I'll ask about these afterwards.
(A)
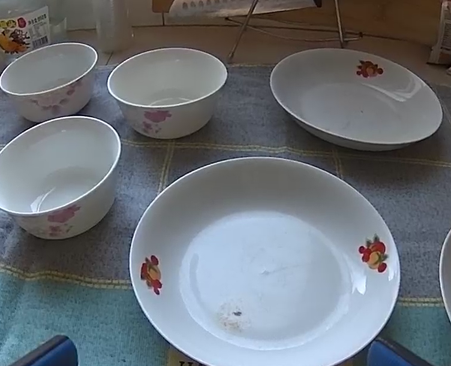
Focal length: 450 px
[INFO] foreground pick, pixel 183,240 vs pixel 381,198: Pixel 183,240.
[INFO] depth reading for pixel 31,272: 30.1 centimeters.
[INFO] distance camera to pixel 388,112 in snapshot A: 44.4 centimeters.
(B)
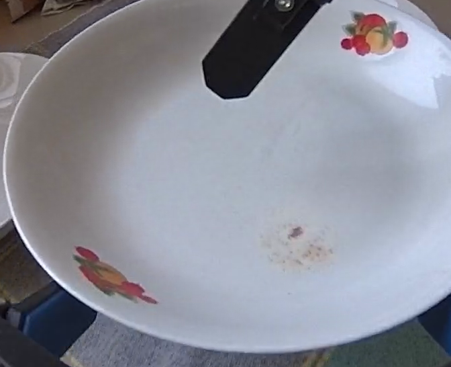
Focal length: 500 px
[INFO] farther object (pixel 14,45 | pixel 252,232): Pixel 14,45.
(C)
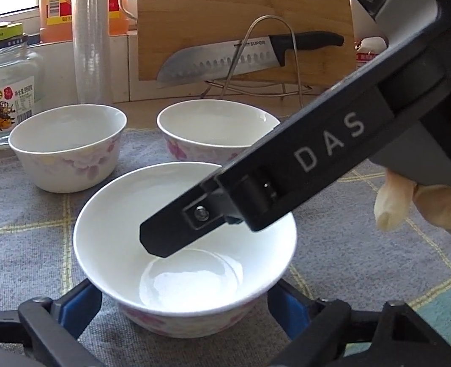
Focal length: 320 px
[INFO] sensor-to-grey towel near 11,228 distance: 19.8 centimeters.
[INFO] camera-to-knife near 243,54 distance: 39.9 centimeters.
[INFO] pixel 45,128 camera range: 26.5 centimeters.
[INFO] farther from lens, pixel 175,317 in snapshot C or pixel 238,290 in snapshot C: Pixel 238,290 in snapshot C.
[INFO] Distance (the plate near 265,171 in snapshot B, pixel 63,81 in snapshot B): 8.1 centimeters.
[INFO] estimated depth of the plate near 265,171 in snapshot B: 17.3 centimeters.
